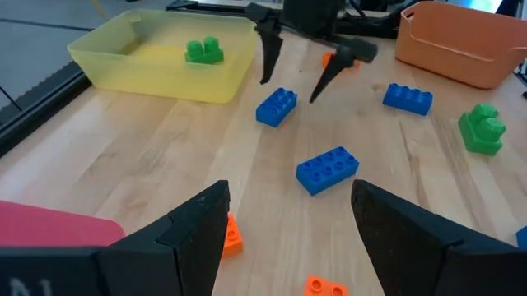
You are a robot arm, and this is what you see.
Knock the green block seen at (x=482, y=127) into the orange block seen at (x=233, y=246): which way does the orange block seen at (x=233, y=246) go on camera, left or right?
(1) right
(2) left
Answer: (2) left
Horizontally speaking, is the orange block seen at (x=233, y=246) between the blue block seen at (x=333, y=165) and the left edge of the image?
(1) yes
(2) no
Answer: (1) yes
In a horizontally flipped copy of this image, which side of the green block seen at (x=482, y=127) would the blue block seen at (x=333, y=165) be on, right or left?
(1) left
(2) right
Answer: (2) right
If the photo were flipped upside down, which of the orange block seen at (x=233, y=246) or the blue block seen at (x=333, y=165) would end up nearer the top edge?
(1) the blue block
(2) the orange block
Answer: (2) the orange block
